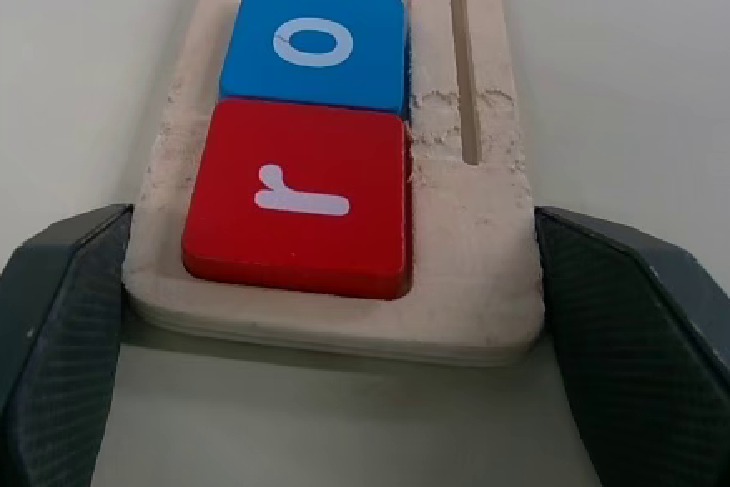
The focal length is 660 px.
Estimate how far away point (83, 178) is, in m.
0.118
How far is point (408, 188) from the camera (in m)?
0.104
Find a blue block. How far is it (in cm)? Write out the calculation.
Position in the image: (308, 45)
Edge pixels: (232, 38), (404, 55)
Size in pixels = √((404 − 232)² + (55 − 38)²) = 173 px
Real size ≈ 3.1 cm
Distance = focal length × real size ÷ size in pixels = 660 × 3.1 ÷ 173 = 11.8 cm
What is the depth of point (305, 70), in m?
0.112
